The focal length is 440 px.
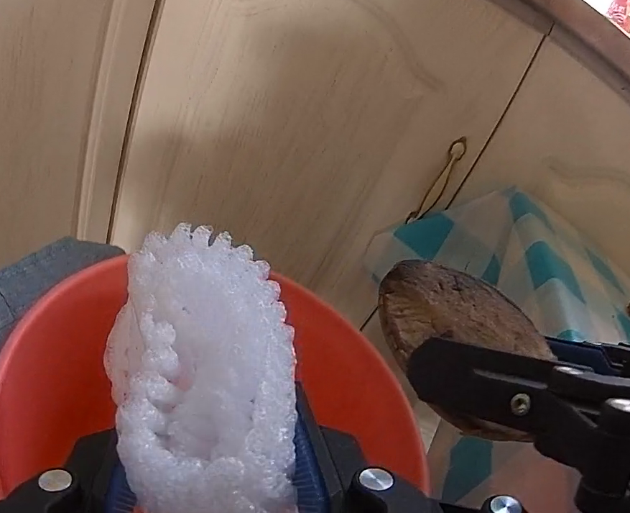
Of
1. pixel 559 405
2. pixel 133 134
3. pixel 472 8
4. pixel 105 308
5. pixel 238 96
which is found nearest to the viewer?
pixel 559 405

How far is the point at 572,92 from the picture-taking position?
39.1cm

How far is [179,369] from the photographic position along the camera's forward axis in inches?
3.52

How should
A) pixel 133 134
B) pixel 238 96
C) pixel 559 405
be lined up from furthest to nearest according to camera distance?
pixel 133 134 > pixel 238 96 > pixel 559 405

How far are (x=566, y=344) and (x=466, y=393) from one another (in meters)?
0.067

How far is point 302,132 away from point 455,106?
0.588 feet

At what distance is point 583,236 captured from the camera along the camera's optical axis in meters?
0.446

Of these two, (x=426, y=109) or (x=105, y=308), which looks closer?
(x=105, y=308)

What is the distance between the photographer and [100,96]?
467 millimetres

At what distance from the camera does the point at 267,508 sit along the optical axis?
7.8 cm

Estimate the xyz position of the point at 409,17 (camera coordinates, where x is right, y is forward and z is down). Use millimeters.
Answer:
(110, 409, -247)

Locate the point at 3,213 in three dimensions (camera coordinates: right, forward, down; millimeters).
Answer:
(-341, 399, -55)

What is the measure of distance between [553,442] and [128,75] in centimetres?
57.6

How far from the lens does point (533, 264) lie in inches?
11.76

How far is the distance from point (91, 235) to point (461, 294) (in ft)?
2.041

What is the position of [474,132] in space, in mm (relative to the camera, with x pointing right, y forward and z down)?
(178, 447, -134)

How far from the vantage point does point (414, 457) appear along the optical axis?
209 mm

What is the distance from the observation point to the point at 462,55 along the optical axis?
0.412 metres

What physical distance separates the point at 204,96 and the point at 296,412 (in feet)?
1.633

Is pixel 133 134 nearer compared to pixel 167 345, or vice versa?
pixel 167 345

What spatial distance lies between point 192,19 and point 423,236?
372 mm

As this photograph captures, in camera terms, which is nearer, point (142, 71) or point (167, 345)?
point (167, 345)

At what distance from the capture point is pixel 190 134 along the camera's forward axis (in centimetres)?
54.7
